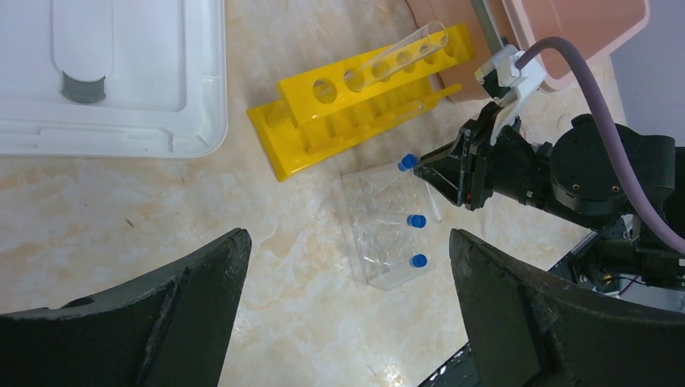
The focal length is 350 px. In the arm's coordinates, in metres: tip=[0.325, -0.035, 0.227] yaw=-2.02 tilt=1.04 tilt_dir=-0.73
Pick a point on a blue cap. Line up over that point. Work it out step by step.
Blue cap: pixel (419, 260)
Where the gripper would land: (254, 233)
Gap right in the image ~ 0.146 m
Gap up in the image ~ -0.025 m
Image right, in the arm's axes = (cos(yaw), sin(yaw)) = (cos(-2.02), sin(-2.02)) = (-0.434, -0.901)
Image up, in the arm's axes = (-sin(yaw), cos(yaw)) = (0.901, -0.434)
Move = gap right * image right + gap up * image up = 0.146 * (-0.434, -0.901) + (-0.025) * (0.901, -0.434) = (-0.086, -0.121) m
Goal = tip + move = (0.325, -0.035) + (-0.086, -0.121) = (0.239, -0.156) m
Distance to move = sqrt((-0.086)**2 + (-0.121)**2) = 0.148 m
Lined up before the move (within 0.02 m)? 0.148 >= 0.02, so no
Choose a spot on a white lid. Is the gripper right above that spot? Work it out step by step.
White lid: pixel (149, 43)
Where the gripper would land: (254, 233)
Gap right in the image ~ -0.101 m
Gap up in the image ~ 0.166 m
Image right, in the arm's axes = (cos(yaw), sin(yaw)) = (cos(-2.02), sin(-2.02)) = (-0.434, -0.901)
Image up, in the arm's axes = (-sin(yaw), cos(yaw)) = (0.901, -0.434)
Move = gap right * image right + gap up * image up = -0.101 * (-0.434, -0.901) + 0.166 * (0.901, -0.434) = (0.193, 0.019) m
Goal = tip + move = (0.325, -0.035) + (0.193, 0.019) = (0.518, -0.016) m
Distance to move = sqrt(0.193**2 + 0.019**2) = 0.194 m
Lined up (within 0.02 m)? 0.194 >= 0.02, so no
